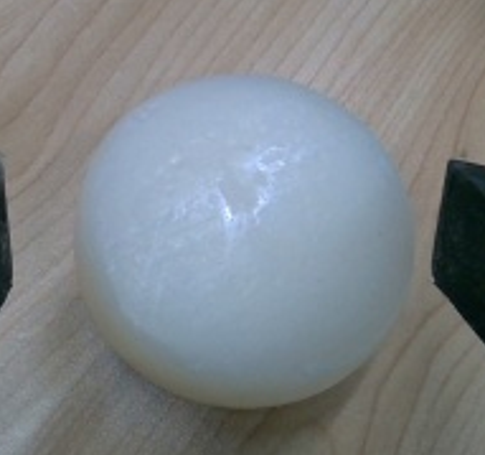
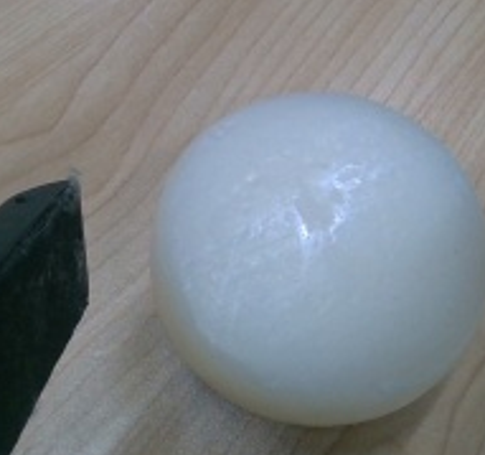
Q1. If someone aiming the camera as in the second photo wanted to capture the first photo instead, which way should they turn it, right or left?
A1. right

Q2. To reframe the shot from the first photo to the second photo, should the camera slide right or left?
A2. left

